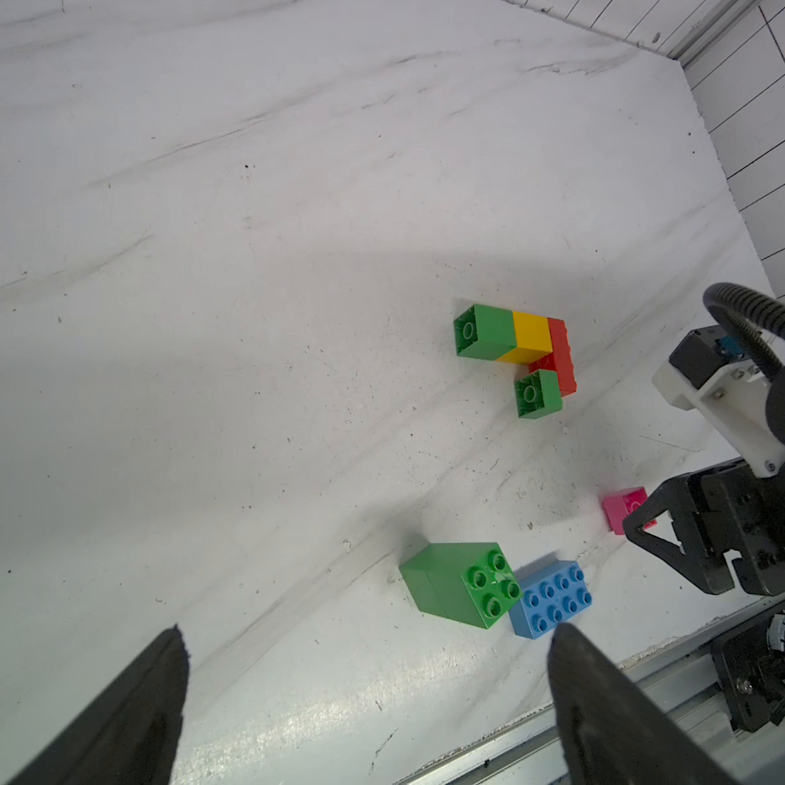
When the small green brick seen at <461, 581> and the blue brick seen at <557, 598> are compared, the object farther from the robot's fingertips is the blue brick.
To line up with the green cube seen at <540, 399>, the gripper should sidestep right.
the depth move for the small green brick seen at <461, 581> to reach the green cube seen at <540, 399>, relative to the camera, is farther
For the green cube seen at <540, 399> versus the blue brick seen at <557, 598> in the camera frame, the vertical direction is up.
